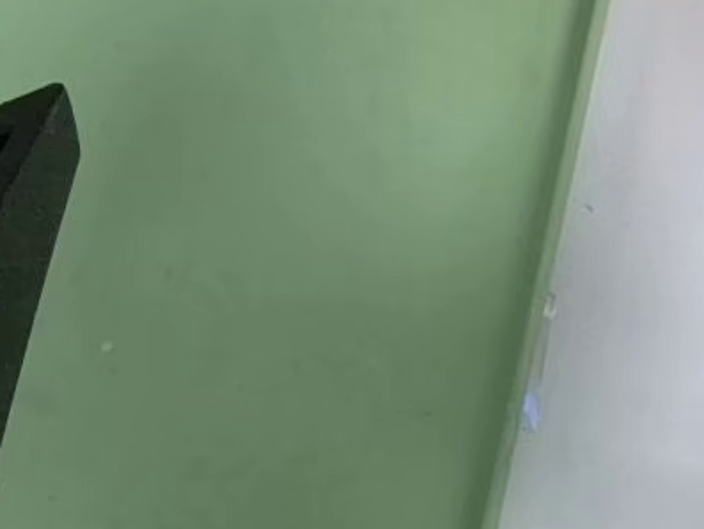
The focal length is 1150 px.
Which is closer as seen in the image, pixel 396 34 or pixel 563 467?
pixel 563 467

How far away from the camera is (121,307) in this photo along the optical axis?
25.5 centimetres

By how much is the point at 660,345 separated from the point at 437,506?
0.059 m

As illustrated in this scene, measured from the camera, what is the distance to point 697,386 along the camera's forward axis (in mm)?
245

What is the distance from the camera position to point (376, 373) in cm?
24.8

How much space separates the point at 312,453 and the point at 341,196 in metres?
0.056

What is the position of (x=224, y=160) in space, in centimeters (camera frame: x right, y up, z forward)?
(-2.9, 2.4, 26.2)

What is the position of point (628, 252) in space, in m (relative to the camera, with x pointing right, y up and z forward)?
(0.061, 0.003, 0.253)

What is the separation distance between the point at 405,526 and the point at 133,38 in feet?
0.418

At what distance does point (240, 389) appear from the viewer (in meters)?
0.249

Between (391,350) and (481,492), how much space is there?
35mm

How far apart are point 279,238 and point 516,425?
2.58 inches

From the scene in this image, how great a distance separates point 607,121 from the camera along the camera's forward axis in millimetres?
261

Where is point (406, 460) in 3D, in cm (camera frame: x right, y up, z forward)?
(1.2, -4.0, 24.3)

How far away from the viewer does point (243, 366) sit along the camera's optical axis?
25.0 centimetres

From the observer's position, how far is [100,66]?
27.0 cm

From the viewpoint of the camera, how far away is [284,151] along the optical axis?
0.858ft

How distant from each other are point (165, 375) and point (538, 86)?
0.105 m

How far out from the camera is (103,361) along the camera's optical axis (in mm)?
252
